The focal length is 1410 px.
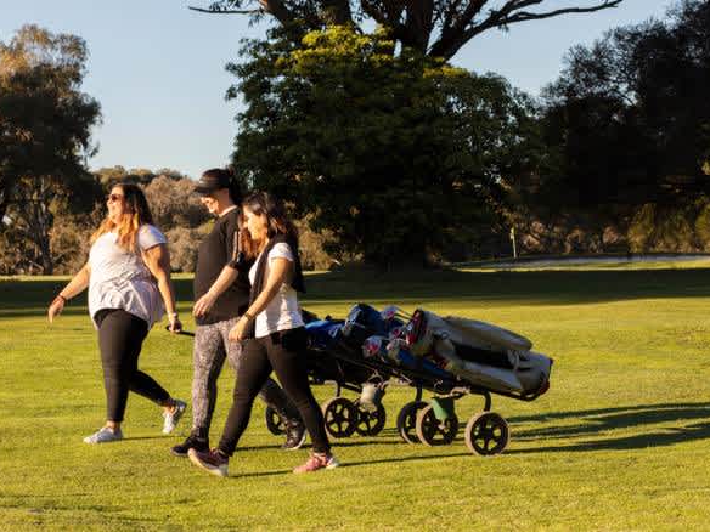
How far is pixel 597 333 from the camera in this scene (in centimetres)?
2602

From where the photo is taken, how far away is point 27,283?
6168cm

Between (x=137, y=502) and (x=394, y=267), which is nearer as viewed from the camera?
(x=137, y=502)

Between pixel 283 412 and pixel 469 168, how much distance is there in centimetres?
4245

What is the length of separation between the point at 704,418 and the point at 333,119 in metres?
40.9

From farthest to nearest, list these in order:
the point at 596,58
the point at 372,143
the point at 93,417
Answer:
the point at 596,58
the point at 372,143
the point at 93,417

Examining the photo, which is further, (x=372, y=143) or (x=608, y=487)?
(x=372, y=143)

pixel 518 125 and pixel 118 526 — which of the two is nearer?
pixel 118 526

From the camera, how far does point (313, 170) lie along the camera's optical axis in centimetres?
5393

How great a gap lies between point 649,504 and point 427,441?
321cm

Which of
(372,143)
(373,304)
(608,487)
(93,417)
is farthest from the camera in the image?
(372,143)

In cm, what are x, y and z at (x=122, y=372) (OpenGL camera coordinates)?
(-192, -88, -1162)

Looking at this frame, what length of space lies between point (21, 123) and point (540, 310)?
143 feet

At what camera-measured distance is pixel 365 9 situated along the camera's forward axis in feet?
193

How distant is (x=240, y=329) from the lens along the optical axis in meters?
10.2

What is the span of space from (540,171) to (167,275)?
47.6 m

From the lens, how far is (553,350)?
2342 centimetres

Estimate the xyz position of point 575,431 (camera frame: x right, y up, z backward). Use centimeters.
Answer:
(203, -152, -1296)

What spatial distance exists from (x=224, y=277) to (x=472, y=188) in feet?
153

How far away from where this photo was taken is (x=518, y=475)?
10.2 metres

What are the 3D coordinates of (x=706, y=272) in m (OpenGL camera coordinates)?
(15.58, -0.30, -62.49)

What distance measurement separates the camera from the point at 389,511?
8767mm

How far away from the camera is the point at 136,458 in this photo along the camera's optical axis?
11.2 m
